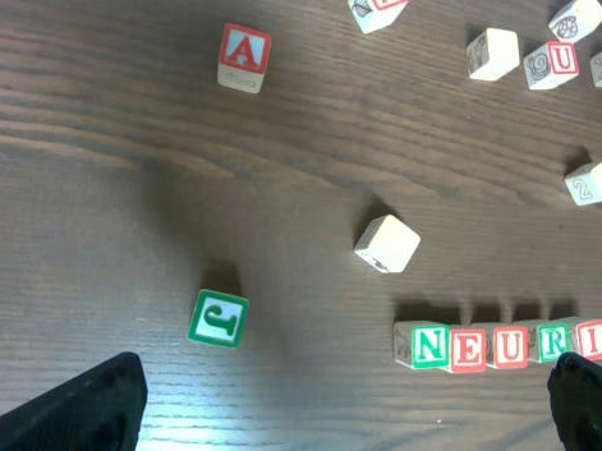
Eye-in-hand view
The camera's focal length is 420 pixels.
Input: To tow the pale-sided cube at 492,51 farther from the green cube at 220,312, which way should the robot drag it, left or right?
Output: right
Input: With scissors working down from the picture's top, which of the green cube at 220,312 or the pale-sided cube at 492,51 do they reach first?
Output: the pale-sided cube
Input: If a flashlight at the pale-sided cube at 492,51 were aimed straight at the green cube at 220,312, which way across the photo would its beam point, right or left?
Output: left
